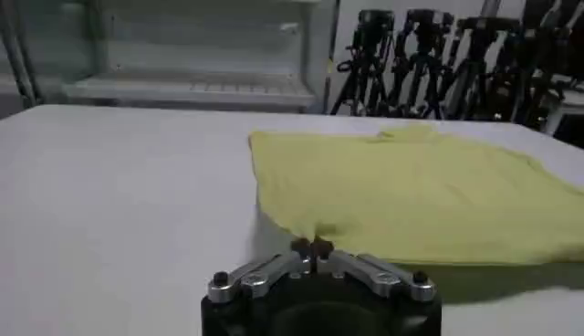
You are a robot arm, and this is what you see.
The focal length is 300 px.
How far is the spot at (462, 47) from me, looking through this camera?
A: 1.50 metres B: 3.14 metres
A
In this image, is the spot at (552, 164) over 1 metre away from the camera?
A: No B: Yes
A
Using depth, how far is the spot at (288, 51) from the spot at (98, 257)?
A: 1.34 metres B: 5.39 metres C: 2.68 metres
A
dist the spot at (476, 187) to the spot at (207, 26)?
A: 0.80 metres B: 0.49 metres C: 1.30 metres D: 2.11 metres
C
